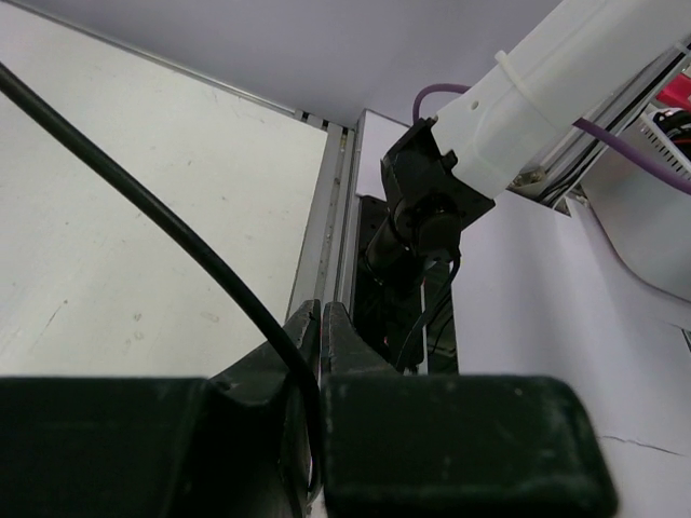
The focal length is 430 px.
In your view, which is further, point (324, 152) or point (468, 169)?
point (324, 152)

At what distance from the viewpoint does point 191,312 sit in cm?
32.6

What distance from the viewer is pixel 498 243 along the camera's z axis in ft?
1.779

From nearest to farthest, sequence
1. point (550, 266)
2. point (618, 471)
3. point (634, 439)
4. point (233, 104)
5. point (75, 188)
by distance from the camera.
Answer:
point (75, 188) → point (618, 471) → point (634, 439) → point (233, 104) → point (550, 266)

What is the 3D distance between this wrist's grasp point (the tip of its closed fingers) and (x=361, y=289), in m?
0.248

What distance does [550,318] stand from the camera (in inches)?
19.37

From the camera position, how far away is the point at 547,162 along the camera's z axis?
24.60 inches

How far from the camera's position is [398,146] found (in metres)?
0.331

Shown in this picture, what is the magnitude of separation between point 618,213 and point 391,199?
0.489 m

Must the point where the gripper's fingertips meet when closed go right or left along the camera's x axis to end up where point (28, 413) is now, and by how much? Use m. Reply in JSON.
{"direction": "left", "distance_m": 0.019}

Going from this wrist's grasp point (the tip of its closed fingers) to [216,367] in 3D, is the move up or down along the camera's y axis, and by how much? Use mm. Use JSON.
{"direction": "down", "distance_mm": 59}

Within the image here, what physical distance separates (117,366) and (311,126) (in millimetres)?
378

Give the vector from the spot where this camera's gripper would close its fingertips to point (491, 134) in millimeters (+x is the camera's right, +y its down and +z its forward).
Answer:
(107, -102, 129)

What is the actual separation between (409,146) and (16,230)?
0.302 meters

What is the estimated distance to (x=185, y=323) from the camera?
319 mm

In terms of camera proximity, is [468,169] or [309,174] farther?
[309,174]

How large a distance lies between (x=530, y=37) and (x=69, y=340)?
0.358 meters

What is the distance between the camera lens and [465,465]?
3.0 cm

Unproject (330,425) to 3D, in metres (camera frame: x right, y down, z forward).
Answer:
(0.000, 0.012, 0.032)

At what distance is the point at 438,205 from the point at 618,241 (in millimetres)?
472

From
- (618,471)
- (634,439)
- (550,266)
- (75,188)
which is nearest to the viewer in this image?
(75,188)

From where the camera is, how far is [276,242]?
15.84 inches

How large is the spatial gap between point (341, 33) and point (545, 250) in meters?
0.391

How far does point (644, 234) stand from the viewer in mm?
591

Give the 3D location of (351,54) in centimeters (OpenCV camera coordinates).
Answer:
(1.8, -27.0, 54.6)

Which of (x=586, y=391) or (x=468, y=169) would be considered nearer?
(x=468, y=169)

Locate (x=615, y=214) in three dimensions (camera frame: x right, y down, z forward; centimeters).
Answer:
(42.7, -7.5, 64.3)
